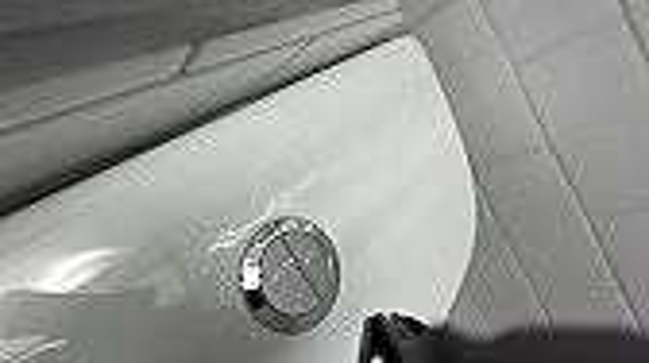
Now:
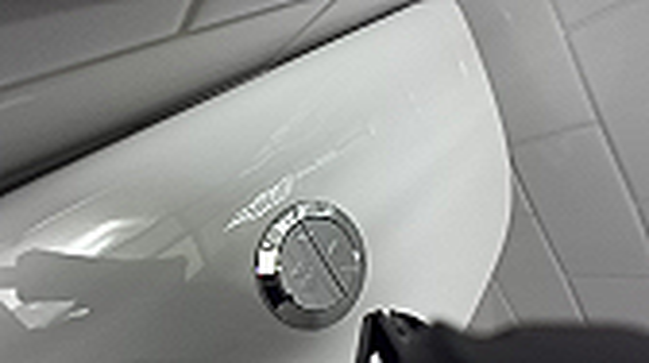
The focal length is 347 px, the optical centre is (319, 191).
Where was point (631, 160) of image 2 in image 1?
[580, 179]
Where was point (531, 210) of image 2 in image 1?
[497, 228]
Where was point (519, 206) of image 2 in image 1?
[487, 225]
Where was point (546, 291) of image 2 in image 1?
[517, 306]
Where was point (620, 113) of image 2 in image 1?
[566, 138]
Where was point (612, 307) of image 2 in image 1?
[576, 317]
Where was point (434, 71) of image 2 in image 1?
[400, 101]
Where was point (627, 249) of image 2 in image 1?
[584, 261]
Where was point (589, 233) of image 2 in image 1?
[550, 248]
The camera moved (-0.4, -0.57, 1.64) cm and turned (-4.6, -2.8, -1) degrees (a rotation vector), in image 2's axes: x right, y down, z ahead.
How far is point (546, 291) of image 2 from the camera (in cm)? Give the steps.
Same point in image 1: (517, 306)
Lens distortion: small
Corrected for the turn = (517, 306) rotated by (4.6, 2.8, 1) degrees = (533, 282)
Disparity in x = 533 - 546 = -13 px
Pixels from centre = 533 - 319 = 214 px
Depth = (focal length * move right - pixels from centre * move ahead) / disparity = (347 * (-0.4) - 214 * 1.64) / (-13) = (-138.8 - 350.96) / (-13) = -489.76 / (-13) = 37.7 cm
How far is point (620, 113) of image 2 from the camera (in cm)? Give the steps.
Same point in image 1: (566, 138)
Lens distortion: small
Corrected for the turn = (566, 138) rotated by (4.6, 2.8, 1) degrees = (598, 111)
Disparity in x = 598 - 620 = -22 px
Pixels from centre = 598 - 319 = 279 px
Depth = (focal length * move right - pixels from centre * move ahead) / disparity = (347 * (-0.4) - 279 * 1.64) / (-22) = (-138.8 - 457.56) / (-22) = -596.36 / (-22) = 27.1 cm
